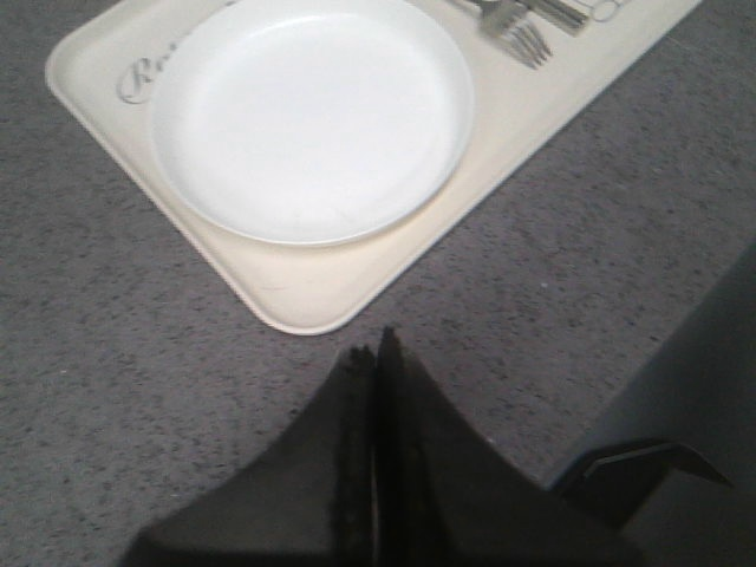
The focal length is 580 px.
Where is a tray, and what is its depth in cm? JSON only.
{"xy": [103, 70], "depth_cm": 37.8}
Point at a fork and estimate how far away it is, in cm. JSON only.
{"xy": [504, 23], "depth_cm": 37.1}
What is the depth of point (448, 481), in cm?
7.0
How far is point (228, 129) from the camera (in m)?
0.35
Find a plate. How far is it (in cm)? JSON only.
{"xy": [311, 121], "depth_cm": 34.6}
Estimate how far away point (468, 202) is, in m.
0.32
